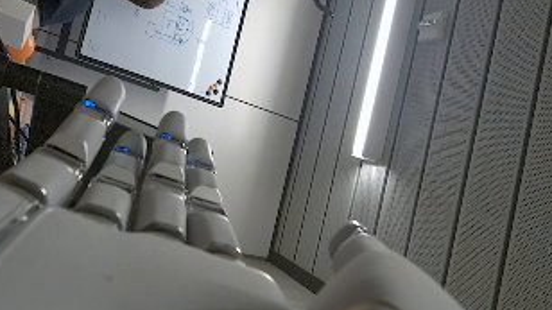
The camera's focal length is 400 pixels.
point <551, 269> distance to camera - 4.4ft
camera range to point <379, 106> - 6.6ft
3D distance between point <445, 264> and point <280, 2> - 5.7ft
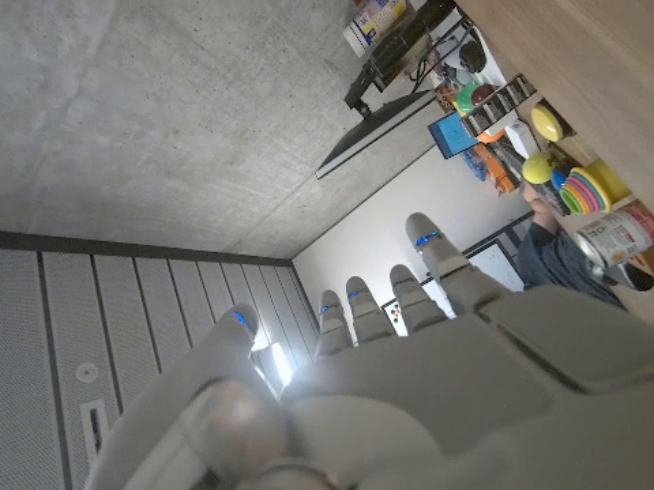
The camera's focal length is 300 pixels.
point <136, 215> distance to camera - 4.6ft
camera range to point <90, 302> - 4.1ft
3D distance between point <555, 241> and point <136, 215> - 6.2ft
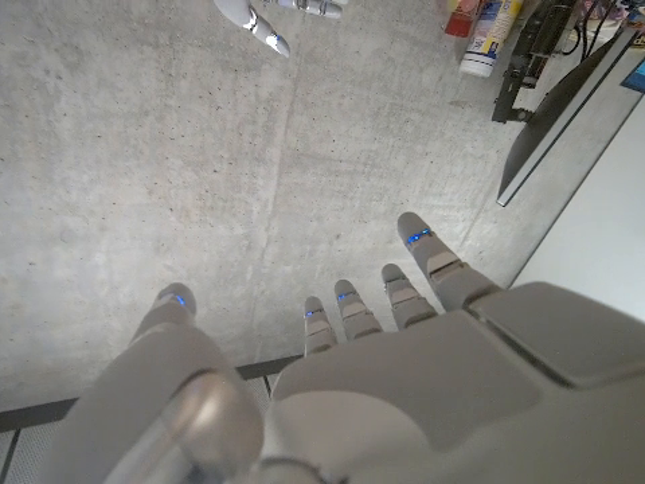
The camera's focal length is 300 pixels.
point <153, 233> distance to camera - 3.1ft
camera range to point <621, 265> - 6.0ft
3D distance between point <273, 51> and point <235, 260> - 2.2ft
